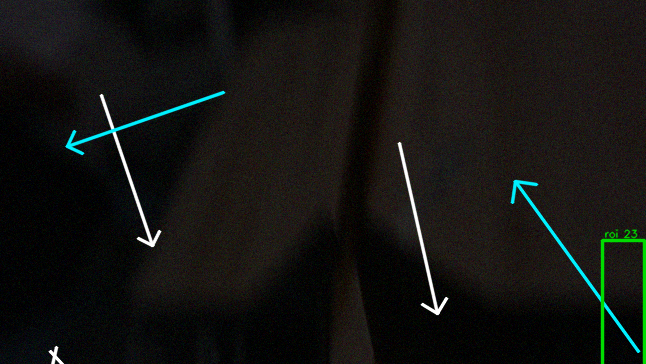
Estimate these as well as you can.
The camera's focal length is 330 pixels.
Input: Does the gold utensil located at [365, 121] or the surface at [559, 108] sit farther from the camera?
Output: The surface at [559, 108] is the farther one.
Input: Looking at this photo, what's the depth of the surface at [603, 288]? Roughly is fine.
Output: About 21 centimeters.
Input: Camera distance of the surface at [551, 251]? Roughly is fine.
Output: Approximately 24 centimeters.
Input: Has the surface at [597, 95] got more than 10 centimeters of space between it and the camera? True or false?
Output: true
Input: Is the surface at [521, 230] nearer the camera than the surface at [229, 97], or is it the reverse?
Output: Looks like the surface at [521, 230].
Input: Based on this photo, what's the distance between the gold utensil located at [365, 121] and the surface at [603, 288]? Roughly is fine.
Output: About 24 centimeters.
